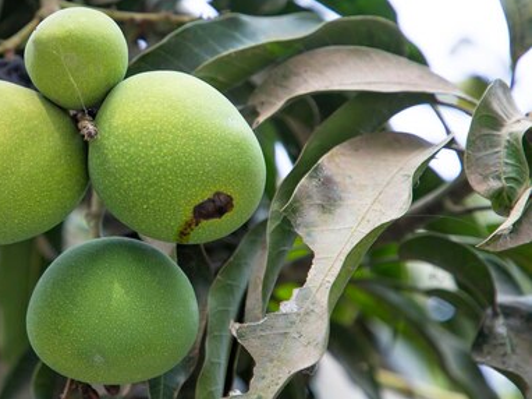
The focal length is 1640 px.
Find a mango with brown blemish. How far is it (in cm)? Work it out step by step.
Position in the image: (176, 159)
Edges: (106, 98), (245, 221)
Apparent span = sqrt((245 - 106)**2 + (221 - 98)**2) = 186 px
True span ~ 7.6 cm
Distance from the camera = focal length * true span / apparent span = 1640 * 7.6 / 186 = 67.0 cm
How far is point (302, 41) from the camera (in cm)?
78.3
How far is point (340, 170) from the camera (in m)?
0.72
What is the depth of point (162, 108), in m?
0.67
